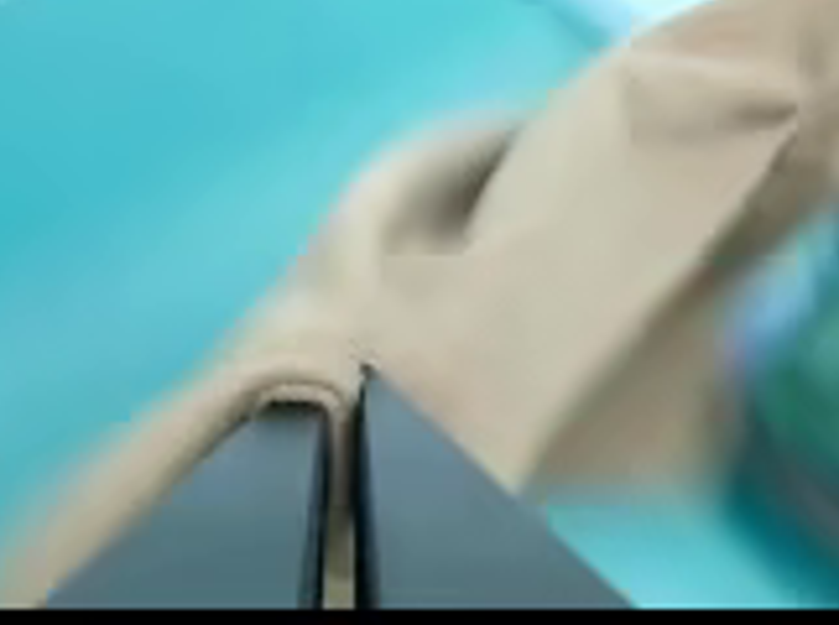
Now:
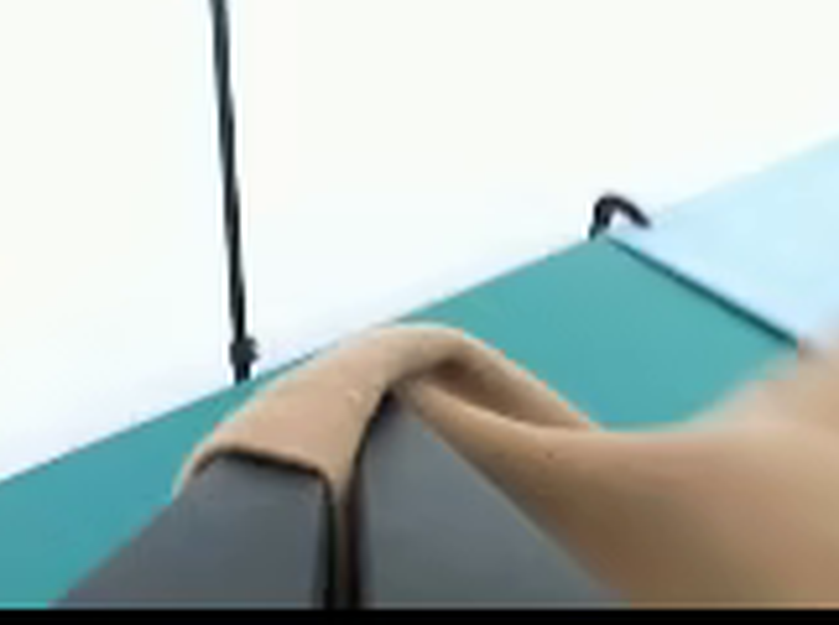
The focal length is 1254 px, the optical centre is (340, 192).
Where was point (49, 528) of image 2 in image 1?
out of view
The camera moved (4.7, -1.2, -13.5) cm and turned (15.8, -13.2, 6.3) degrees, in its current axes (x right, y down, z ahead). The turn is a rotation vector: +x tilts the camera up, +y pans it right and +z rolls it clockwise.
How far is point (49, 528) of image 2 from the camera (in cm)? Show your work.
Same point in image 1: out of view, so can't triangulate
Depth by eye ≈ 106.4 cm
